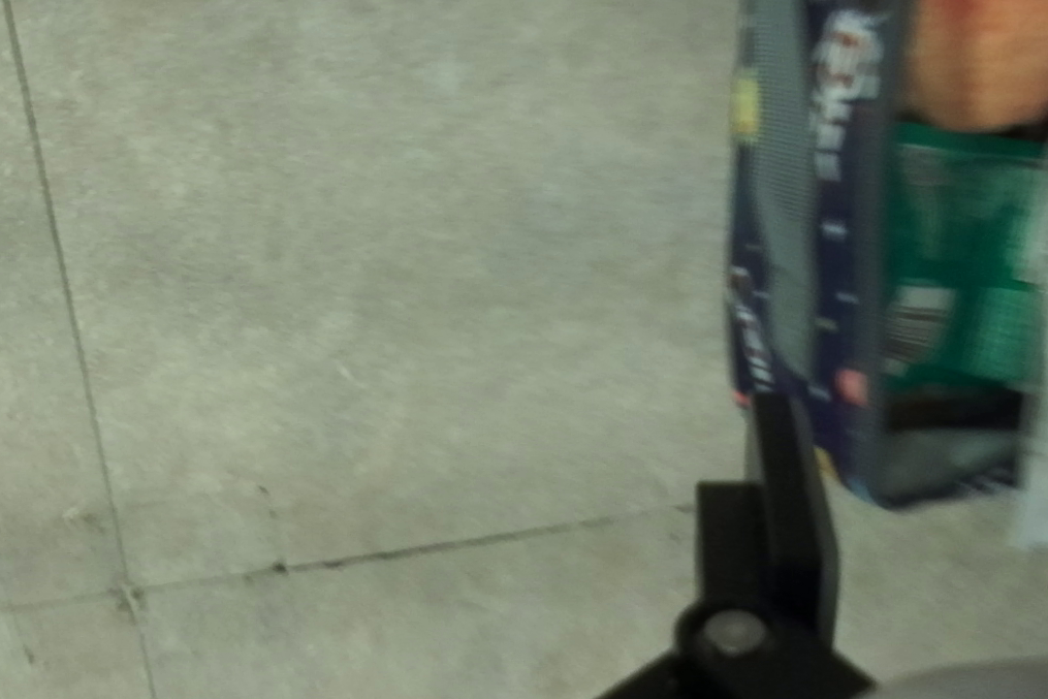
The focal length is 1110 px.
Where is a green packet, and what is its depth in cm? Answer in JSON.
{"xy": [961, 319], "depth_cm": 28.8}
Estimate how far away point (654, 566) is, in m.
0.365
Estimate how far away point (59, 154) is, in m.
0.264
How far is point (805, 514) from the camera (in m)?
0.122
